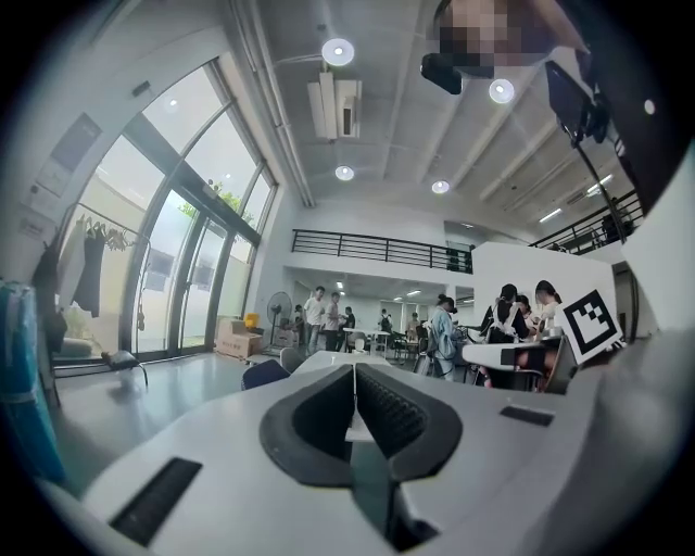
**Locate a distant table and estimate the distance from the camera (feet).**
(318, 362), 3.8 feet

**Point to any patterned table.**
No patterned table in view.

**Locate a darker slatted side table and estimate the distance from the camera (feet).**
Can't see any darker slatted side table.

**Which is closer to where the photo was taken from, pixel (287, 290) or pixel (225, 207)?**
Pixel (225, 207).

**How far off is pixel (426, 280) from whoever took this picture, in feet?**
15.2 feet.

